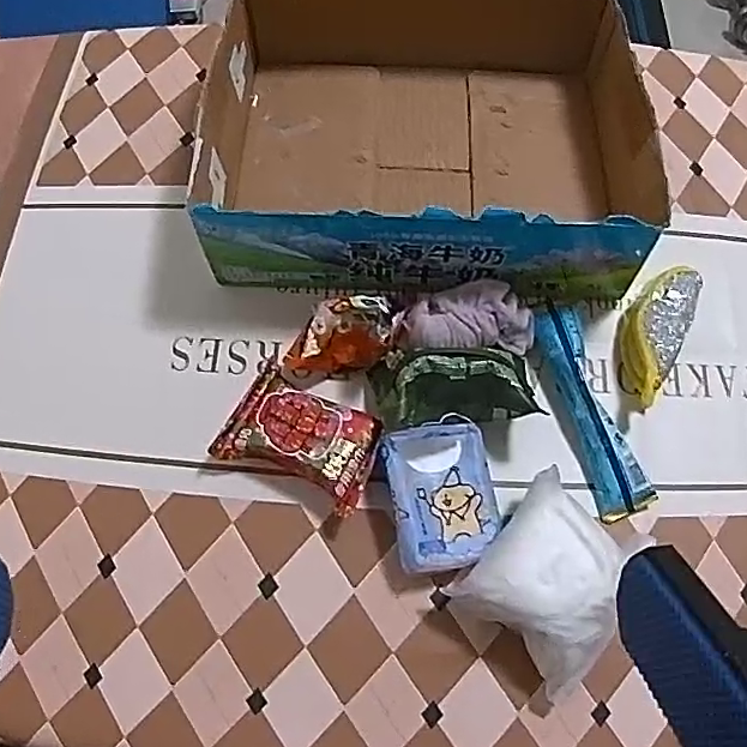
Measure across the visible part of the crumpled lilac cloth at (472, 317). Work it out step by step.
Real size ≈ 9.3 cm
Endpoints: (401, 315), (534, 320)
Apparent size = √((534 - 401)² + (320 - 315)²) = 133 px
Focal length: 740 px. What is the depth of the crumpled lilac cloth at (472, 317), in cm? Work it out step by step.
Distance from the camera = focal length · real size / apparent size = 740 · 9.3 / 133 = 51.7 cm
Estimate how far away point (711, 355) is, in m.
0.511
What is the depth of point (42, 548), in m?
0.486
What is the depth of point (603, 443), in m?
0.470
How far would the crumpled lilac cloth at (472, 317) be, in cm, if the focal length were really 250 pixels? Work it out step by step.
Distance from the camera = focal length · real size / apparent size = 250 · 9.3 / 133 = 17.5 cm
